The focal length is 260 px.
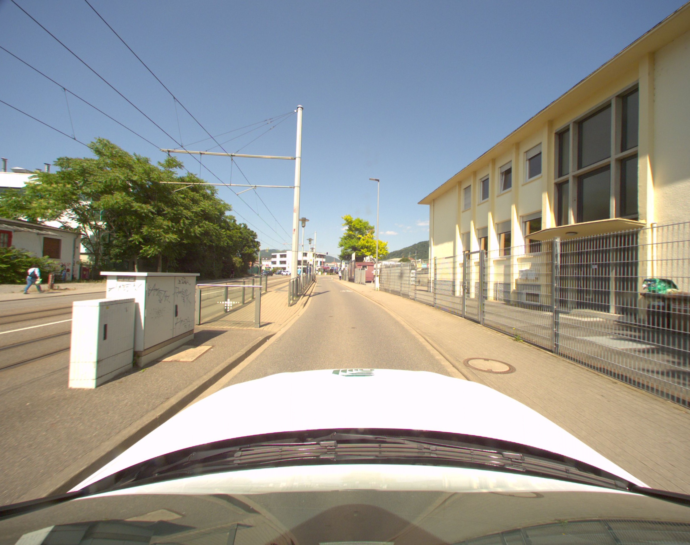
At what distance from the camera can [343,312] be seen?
966 cm

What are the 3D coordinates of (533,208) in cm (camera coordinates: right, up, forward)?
(752, 253, 1054)

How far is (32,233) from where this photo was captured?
62.9 ft

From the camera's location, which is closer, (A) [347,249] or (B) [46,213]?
(B) [46,213]

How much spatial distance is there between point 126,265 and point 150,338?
33.9 metres

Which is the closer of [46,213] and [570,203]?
[570,203]

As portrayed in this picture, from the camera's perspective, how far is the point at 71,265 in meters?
22.3

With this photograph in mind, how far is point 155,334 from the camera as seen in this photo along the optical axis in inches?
156

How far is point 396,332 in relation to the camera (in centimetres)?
654

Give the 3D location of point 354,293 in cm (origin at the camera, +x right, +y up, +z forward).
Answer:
(33, -161, 1877)

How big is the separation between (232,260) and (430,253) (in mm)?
38671

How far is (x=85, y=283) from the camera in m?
21.9

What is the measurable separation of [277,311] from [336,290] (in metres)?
11.5

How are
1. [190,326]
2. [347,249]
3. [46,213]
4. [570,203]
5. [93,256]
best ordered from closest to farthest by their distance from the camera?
1. [190,326]
2. [570,203]
3. [46,213]
4. [93,256]
5. [347,249]

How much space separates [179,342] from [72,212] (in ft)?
108

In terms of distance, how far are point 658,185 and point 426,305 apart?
748 centimetres

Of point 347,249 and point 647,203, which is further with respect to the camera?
point 347,249

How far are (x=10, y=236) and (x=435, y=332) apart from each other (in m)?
28.3

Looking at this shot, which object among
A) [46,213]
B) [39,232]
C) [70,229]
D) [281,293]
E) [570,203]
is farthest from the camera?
[70,229]

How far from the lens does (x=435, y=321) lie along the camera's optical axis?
25.9 ft

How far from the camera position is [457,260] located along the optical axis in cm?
1607

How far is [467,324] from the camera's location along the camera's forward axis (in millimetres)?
7242

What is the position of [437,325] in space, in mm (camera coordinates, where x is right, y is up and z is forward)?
(2458, -1517, 7232)
